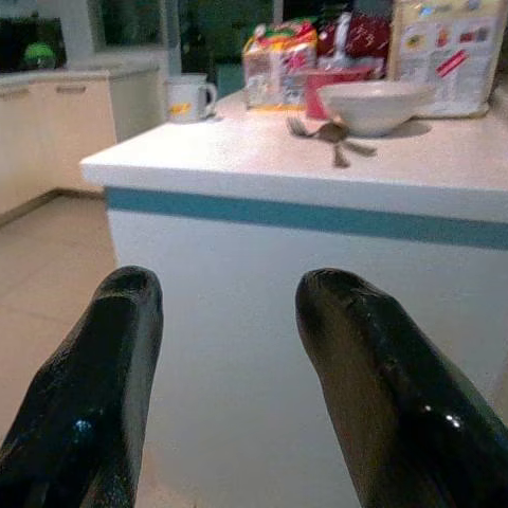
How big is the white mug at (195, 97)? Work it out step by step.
Actual size ≈ 9.3 cm
Edge pixels: (167, 99), (216, 96)
Apparent size = sqrt((216 - 167)^2 + (99 - 96)^2) = 49 px
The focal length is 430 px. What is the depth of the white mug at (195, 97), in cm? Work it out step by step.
Depth = focal length * actual size / apparent size = 430 * 9.3 / 49 = 81.6 cm
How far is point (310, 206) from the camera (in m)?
0.506
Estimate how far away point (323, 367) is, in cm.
9.2
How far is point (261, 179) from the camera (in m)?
0.500
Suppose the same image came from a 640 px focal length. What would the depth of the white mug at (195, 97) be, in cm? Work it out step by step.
Depth = focal length * actual size / apparent size = 640 * 9.3 / 49 = 121.5 cm
